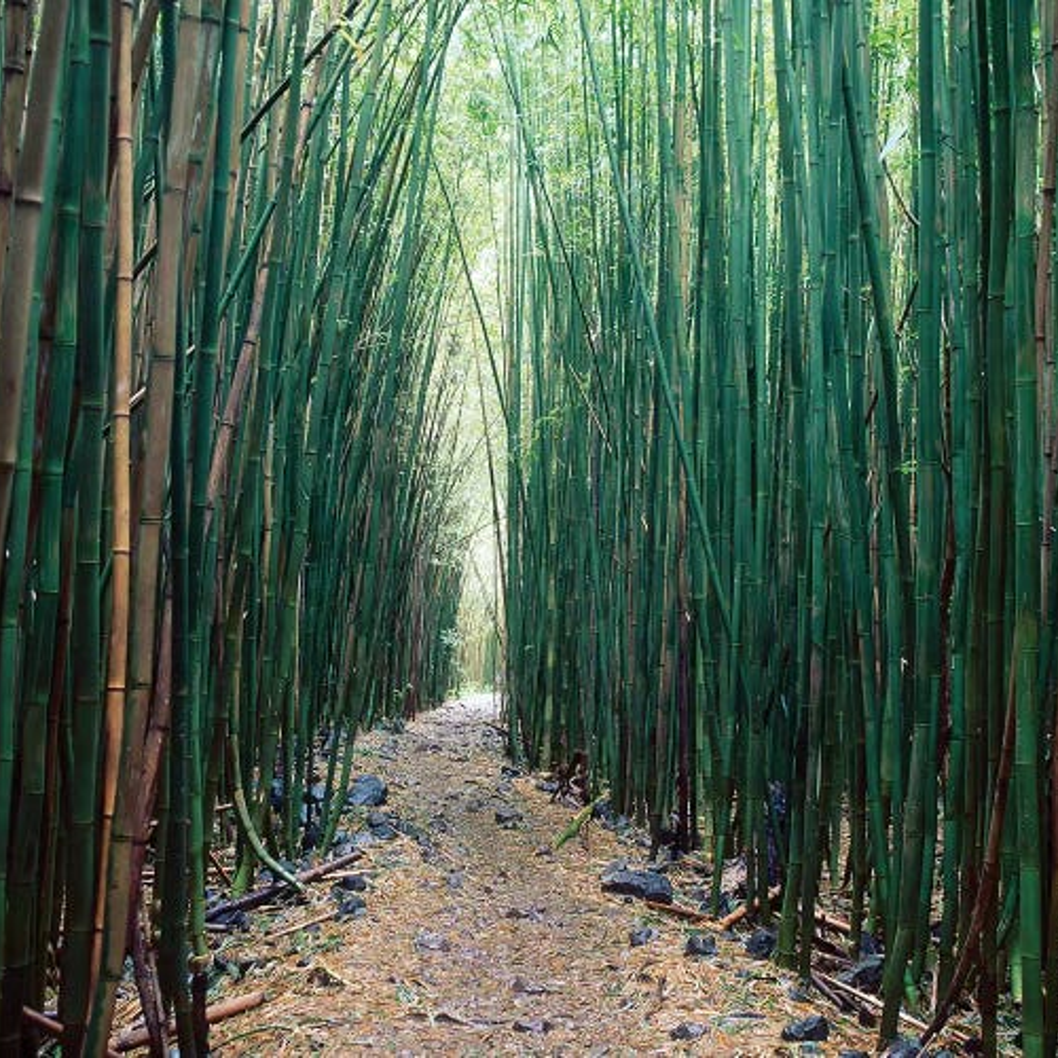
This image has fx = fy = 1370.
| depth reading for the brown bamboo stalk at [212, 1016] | 13.1 ft |
